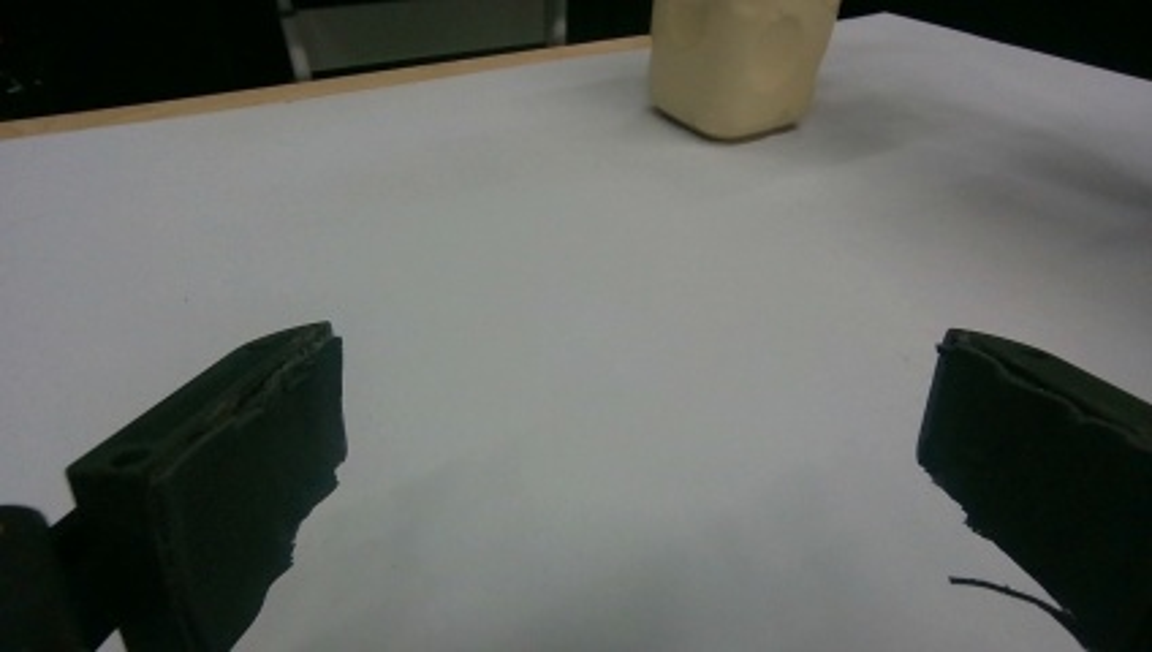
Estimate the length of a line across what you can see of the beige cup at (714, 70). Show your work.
True span ≈ 9.5 cm
Edges: (650, 70), (816, 70)
Span in pixels = 816 - 650 = 166 px
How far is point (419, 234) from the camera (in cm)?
26.1
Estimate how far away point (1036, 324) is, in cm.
22.6
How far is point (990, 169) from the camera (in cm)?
33.1
